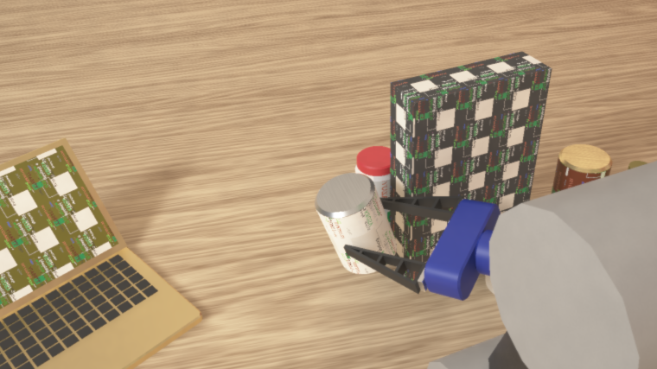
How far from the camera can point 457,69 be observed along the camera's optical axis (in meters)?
0.72

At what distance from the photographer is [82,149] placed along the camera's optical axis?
1.17 meters

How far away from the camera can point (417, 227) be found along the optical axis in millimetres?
766

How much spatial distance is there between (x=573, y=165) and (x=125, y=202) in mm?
718

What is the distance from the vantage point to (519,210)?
10.97 inches

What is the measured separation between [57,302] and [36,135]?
1.733ft

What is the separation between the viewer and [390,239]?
723 millimetres

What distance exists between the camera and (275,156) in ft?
3.63

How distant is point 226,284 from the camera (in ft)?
2.77

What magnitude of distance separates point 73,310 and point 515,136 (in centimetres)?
62.5

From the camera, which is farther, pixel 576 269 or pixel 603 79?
pixel 603 79

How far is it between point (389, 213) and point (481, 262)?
9.65 inches

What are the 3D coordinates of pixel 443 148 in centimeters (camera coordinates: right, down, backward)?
(13.9, -4.4, -70.9)

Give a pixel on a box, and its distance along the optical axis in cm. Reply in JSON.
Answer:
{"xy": [464, 141], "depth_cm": 71.5}

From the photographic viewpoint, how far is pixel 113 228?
0.90 m

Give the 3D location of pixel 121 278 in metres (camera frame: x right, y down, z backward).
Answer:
(-0.292, 0.133, -0.851)

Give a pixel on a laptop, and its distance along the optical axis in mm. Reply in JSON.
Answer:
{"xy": [54, 283], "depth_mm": 847}

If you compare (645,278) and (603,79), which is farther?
(603,79)

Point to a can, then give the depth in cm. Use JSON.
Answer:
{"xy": [354, 218], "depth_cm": 66.9}
